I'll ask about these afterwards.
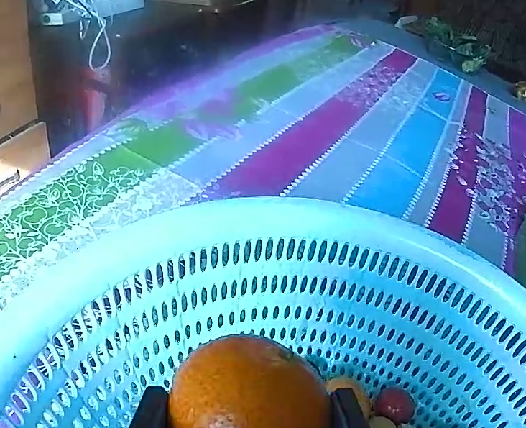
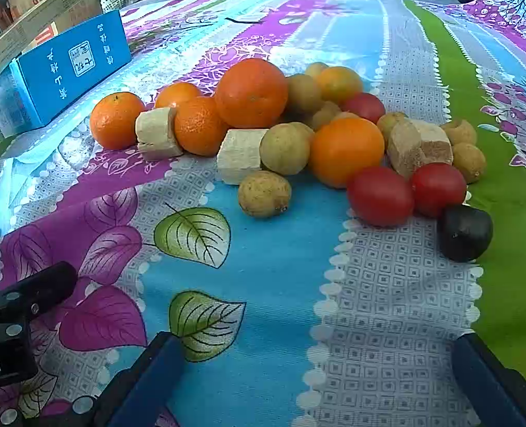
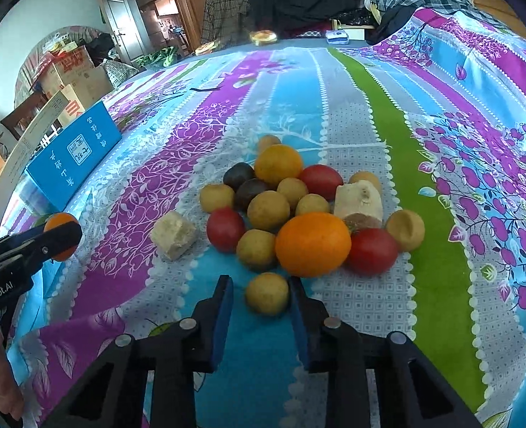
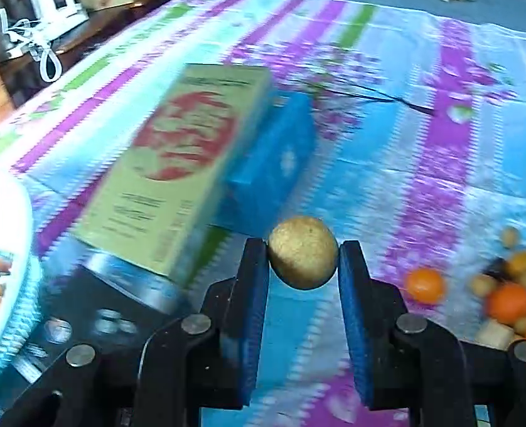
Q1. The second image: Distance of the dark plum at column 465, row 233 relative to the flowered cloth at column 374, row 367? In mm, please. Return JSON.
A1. {"answer_mm": 66}

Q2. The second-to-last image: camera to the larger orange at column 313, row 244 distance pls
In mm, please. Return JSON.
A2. {"answer_mm": 100}

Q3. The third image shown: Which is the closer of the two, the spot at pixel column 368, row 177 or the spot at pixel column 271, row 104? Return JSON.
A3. {"answer": "spot at pixel column 368, row 177"}

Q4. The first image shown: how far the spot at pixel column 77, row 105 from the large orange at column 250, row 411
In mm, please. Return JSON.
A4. {"answer_mm": 1312}

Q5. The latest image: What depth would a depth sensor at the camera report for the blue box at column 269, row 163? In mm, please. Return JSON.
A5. {"answer_mm": 393}

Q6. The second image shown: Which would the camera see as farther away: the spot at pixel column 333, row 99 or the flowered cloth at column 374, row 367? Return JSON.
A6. {"answer": "spot at pixel column 333, row 99"}

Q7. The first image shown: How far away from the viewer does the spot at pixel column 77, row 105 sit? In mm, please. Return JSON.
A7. {"answer_mm": 1221}

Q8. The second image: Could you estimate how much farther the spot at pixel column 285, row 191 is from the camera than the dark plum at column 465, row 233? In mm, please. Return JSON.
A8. {"answer_mm": 37}

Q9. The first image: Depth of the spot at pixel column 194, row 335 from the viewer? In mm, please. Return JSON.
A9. {"answer_mm": 253}

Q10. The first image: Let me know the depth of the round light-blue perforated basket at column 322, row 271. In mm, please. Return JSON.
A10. {"answer_mm": 267}

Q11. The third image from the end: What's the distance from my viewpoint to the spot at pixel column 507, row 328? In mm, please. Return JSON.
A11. {"answer_mm": 86}

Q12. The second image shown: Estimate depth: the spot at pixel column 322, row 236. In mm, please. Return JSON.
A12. {"answer_mm": 137}

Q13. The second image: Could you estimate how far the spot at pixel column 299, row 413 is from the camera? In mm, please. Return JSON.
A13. {"answer_mm": 82}

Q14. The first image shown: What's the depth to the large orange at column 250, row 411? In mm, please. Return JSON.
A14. {"answer_mm": 91}

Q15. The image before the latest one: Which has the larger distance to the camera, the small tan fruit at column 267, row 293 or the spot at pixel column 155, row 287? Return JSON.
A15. {"answer": "spot at pixel column 155, row 287"}

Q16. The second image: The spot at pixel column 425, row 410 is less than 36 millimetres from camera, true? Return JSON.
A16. {"answer": false}

